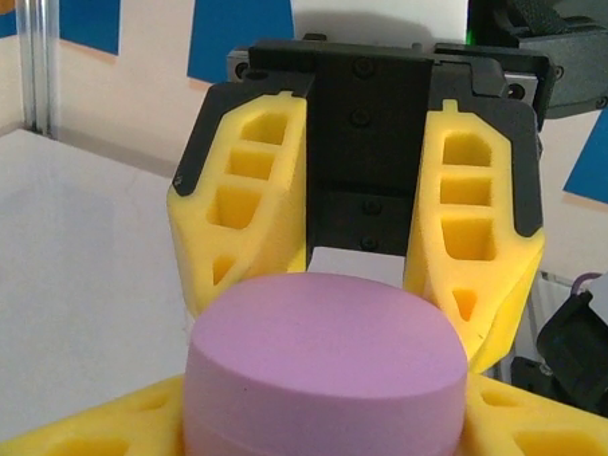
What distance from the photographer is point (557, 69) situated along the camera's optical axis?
0.207 metres

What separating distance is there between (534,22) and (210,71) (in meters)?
0.602

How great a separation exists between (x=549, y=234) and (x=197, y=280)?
0.708 metres

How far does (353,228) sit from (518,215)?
0.233 feet

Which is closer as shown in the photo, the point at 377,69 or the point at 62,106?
the point at 377,69

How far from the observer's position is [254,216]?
0.364 feet

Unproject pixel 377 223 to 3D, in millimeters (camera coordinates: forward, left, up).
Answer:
(170, -24, 2)

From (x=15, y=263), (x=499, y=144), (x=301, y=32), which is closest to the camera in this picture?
(x=499, y=144)

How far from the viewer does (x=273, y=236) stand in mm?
111

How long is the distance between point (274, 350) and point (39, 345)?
1.526ft

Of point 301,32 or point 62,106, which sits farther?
point 62,106

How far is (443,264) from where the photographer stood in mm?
101

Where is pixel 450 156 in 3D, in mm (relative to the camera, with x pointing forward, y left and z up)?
(124, -35, 17)

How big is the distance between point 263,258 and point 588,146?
0.662 meters

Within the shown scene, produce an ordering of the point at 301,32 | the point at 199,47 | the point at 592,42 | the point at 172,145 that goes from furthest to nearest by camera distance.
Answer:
the point at 172,145, the point at 199,47, the point at 592,42, the point at 301,32

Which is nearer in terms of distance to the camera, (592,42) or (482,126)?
(482,126)

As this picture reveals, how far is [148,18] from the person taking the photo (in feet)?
2.398

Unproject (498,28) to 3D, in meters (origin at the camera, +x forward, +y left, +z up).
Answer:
(0.204, -0.077, 0.079)

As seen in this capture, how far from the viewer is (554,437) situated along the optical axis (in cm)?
6.9

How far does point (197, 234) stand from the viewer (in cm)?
10.9

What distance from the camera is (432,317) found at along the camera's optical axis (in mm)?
81

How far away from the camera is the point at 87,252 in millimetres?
581

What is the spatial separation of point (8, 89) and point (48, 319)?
458mm
